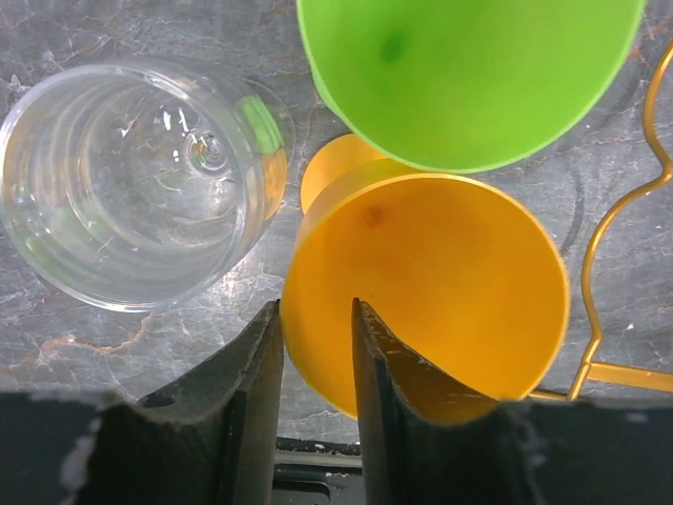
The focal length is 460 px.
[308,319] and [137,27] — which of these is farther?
[137,27]

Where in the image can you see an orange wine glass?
[428, 289]

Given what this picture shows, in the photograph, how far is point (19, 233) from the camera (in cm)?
10.3

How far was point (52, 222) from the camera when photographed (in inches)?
4.29

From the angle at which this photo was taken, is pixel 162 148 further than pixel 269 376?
Yes

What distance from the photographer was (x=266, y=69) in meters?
0.262

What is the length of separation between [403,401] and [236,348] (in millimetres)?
45

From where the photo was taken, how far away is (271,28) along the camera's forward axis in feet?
0.837

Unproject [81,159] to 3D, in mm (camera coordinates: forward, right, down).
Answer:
(122, -70, -26)

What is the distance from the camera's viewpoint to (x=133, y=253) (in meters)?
0.123

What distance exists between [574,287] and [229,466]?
0.312 metres

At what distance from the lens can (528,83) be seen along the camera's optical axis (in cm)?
13.4

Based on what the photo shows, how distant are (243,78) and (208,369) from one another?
0.215 meters

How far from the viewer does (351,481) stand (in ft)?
1.152

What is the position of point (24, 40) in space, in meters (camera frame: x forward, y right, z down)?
(0.249, -0.175, -0.119)

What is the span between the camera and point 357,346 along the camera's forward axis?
123mm

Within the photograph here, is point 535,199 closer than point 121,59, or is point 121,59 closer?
point 121,59

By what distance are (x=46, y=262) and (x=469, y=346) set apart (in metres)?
0.135
